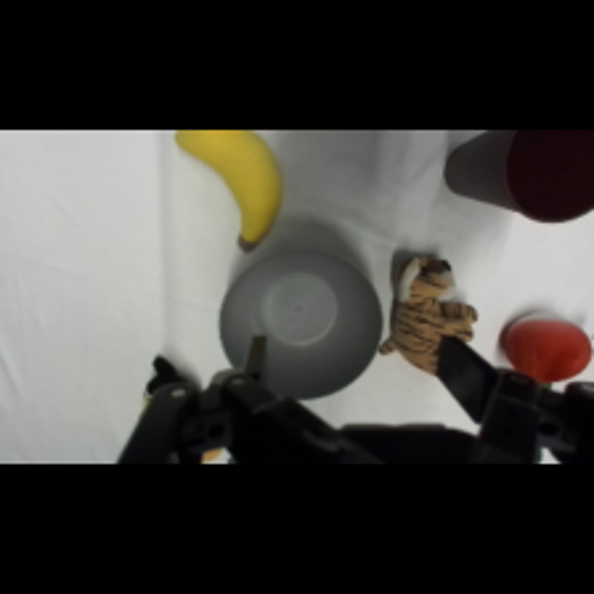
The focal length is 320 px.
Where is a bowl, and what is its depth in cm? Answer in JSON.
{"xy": [300, 322], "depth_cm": 40.2}
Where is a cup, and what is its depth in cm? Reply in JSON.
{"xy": [523, 171], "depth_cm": 31.8}
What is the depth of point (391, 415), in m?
0.452
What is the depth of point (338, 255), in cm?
34.4
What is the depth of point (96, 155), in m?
0.347
